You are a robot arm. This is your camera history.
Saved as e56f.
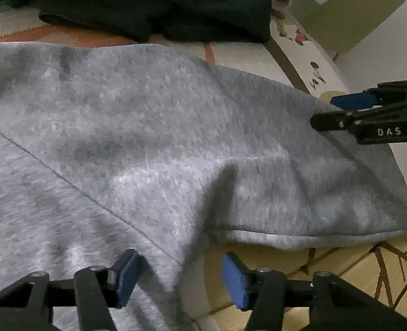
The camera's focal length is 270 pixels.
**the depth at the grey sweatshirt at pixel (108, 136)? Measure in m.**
0.187 m.

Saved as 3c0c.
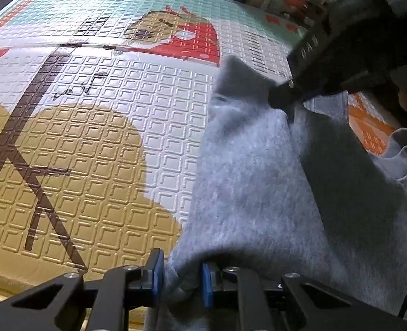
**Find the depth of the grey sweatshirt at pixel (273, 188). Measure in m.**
0.164 m.

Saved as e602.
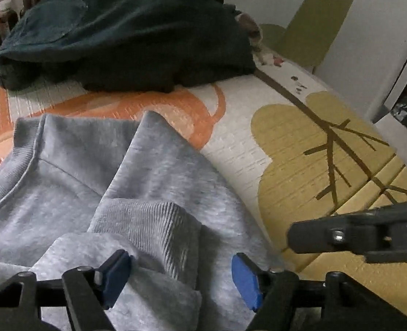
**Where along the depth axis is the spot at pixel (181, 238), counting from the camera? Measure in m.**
0.162 m.

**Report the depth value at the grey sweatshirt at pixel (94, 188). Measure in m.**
0.237 m.

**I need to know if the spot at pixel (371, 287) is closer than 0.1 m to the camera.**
Nope.

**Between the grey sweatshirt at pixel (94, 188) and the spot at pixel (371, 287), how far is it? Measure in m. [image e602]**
0.292 m.

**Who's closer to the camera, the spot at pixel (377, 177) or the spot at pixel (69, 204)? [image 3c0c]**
The spot at pixel (69, 204).

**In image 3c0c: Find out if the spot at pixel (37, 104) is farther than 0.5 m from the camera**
Nope.

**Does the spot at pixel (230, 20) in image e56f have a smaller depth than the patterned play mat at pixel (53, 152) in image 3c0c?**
Nope.

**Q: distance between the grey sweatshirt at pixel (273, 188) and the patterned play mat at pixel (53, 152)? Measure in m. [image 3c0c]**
0.163 m.

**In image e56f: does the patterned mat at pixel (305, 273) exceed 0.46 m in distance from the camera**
Nope.

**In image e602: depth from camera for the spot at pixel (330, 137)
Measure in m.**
0.355 m.

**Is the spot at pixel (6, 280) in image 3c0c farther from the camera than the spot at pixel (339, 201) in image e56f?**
Nope.

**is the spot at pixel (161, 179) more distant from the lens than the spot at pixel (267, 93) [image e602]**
Nope.

